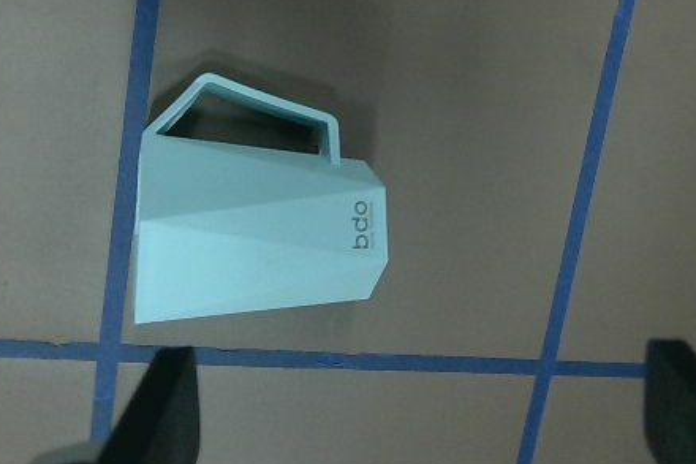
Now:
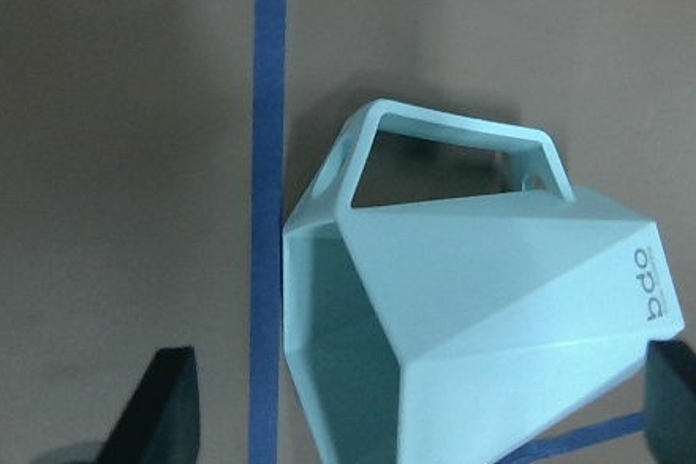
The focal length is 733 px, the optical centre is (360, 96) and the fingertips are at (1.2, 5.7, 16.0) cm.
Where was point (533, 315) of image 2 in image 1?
[252, 219]
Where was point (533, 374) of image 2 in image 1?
[249, 257]
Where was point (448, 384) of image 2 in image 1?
[179, 244]
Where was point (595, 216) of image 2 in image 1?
[339, 175]
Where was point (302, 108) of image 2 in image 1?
[165, 70]
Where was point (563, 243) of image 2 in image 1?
[293, 182]
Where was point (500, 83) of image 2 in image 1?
[319, 79]
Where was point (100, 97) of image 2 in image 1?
[30, 43]
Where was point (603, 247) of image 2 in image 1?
[327, 193]
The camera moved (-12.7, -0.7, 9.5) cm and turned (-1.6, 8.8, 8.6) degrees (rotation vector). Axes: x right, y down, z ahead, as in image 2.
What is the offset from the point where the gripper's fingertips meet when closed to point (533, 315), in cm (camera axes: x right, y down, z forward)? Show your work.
In image 1: (252, 219)
Lens distortion: small
With the camera's turn undone = (252, 219) rotated by (1.6, -8.8, -8.6) degrees = (154, 226)
Parallax in x = 154 - 533 = -379 px
Pixels from centre = 154 - 360 = -206 px
Depth = (focal length × move right - pixels from centre × move ahead) / parallax = (733 × (-12.7) - (-206) × 9.5) / (-379) = (-9309.1 - (-1957)) / (-379) = -7352.1 / (-379) = 19.4 cm
Right of the camera = (x - centre x) × depth / focal length = (533 - 360) × 19.4 / 733 = 4.6 cm
Down from the camera = (y - centre y) × depth / focal length = (315 - 96) × 19.4 / 733 = 5.8 cm
Offset = (right, down, depth) - fingertips = (4.6, 5.8, 19.4) - (1.2, 5.7, 16.0) = (3.4, 0.1, 3.4) cm
Would closing now pinch that exact spot? no
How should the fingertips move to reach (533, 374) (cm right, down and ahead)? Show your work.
In image 1: (249, 257)
Lens distortion: small
With the camera's turn undone = (249, 257) rotated by (1.6, -8.8, -8.6) degrees = (157, 264)
Parallax in x = 157 - 533 = -376 px
Pixels from centre = 157 - 360 = -203 px
Depth = (focal length × move right - pixels from centre × move ahead) / parallax = (733 × (-12.7) - (-203) × 9.5) / (-376) = (-9309.1 - (-1928.5)) / (-376) = -7380.6 / (-376) = 19.6 cm
Right of the camera = (x - centre x) × depth / focal length = (533 - 360) × 19.6 / 733 = 4.6 cm
Down from the camera = (y - centre y) × depth / focal length = (374 - 96) × 19.6 / 733 = 7.4 cm
Offset = (right, down, depth) - fingertips = (4.6, 7.4, 19.6) - (1.2, 5.7, 16.0) = (3.4, 1.7, 3.6) cm
Would closing now pinch that exact spot? no
